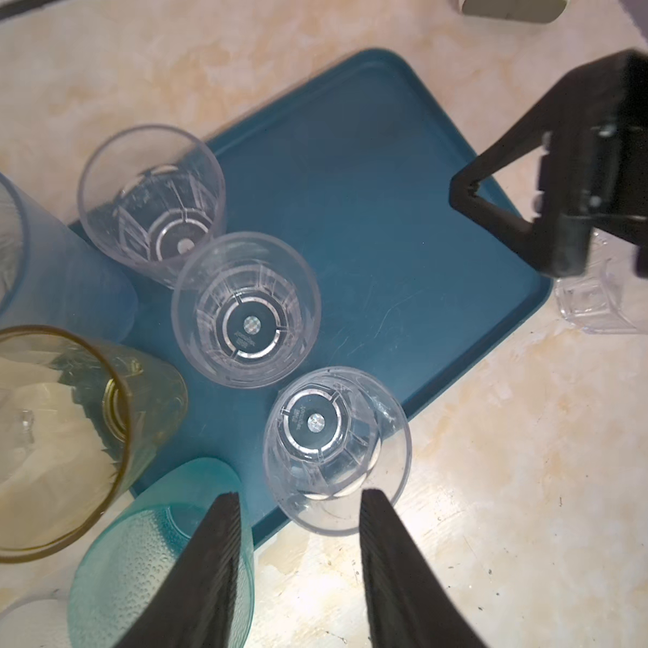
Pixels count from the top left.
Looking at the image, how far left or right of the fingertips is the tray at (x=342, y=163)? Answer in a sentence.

Laterally, the tray lies away from the gripper tips by 1.7 in right.

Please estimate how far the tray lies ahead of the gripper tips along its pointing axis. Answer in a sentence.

Projected onto the approach axis, the distance from the fingertips to the tray comes to 11.1 in.

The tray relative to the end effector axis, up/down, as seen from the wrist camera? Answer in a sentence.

On the wrist cam picture, the tray is away from where the fingers aim, vertically, by 2.0 in up.

